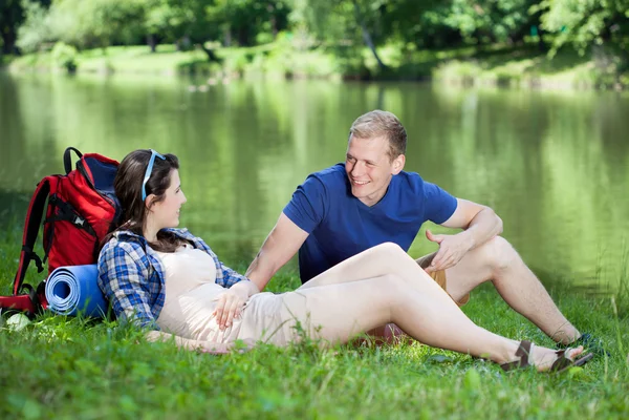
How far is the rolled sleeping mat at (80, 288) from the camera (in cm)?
363.3
